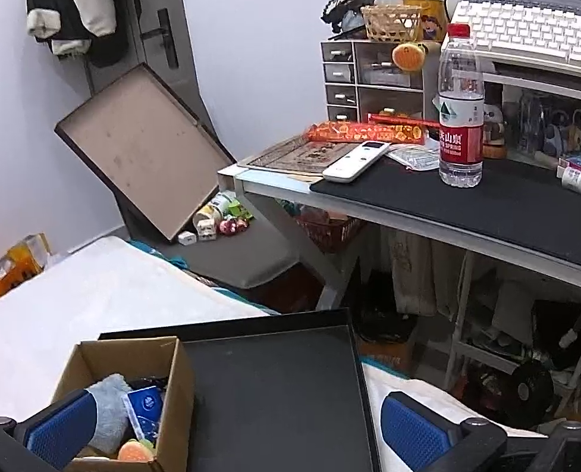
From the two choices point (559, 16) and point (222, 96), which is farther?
point (222, 96)

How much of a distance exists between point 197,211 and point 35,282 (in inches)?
17.94

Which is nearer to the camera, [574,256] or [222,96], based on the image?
[574,256]

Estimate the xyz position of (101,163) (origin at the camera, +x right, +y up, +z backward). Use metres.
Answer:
(-0.450, 0.184, -0.995)

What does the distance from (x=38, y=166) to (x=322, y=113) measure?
1.286 meters

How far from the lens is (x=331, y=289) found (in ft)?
3.444

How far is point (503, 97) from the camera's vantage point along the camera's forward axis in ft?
2.315

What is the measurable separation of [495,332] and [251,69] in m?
0.918

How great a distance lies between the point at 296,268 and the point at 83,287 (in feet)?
1.525

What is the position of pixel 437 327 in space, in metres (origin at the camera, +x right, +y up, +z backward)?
(0.400, -0.233, -1.125)

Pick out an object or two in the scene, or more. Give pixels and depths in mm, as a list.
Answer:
- box (160, 468): 392 mm
- plush (112, 409): 472 mm

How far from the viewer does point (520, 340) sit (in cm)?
84.1

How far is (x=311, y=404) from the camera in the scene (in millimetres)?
553

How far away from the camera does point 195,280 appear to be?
0.836 meters

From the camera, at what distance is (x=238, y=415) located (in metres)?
0.547

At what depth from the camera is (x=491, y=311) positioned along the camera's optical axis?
2.929 feet

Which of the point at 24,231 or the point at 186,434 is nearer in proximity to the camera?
the point at 186,434

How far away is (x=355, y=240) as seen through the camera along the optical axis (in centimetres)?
106.0
